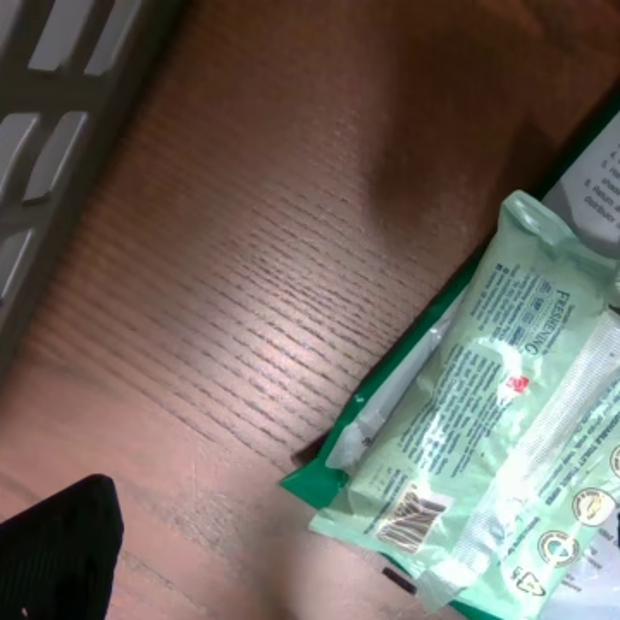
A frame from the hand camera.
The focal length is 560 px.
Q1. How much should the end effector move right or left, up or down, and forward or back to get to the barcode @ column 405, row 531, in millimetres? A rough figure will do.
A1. right: 14 millimetres, down: 72 millimetres and forward: 60 millimetres

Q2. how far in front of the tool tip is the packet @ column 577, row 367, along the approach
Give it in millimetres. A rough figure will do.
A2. 65 millimetres

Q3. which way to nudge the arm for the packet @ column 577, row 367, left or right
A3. right

